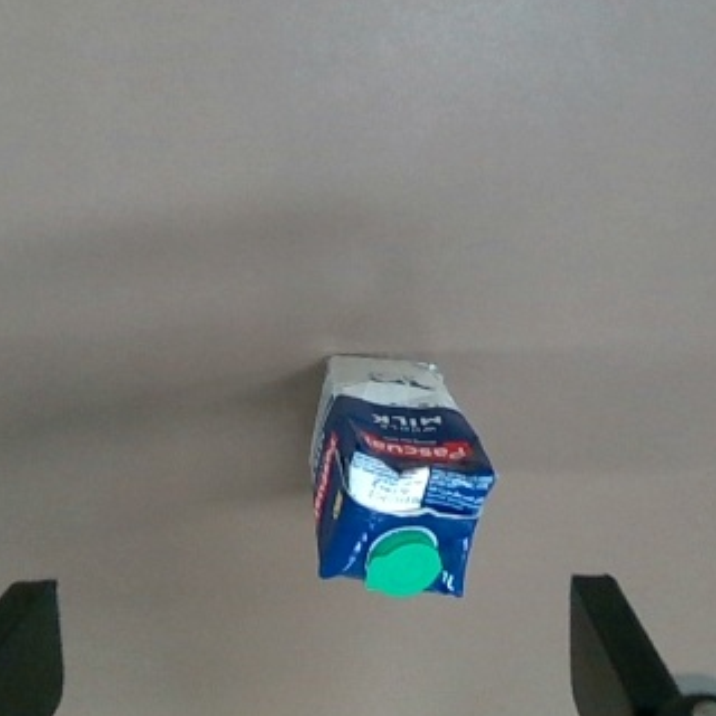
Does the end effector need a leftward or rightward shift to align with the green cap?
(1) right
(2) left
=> 1
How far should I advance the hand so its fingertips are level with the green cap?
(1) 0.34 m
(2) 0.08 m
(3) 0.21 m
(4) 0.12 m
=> 3
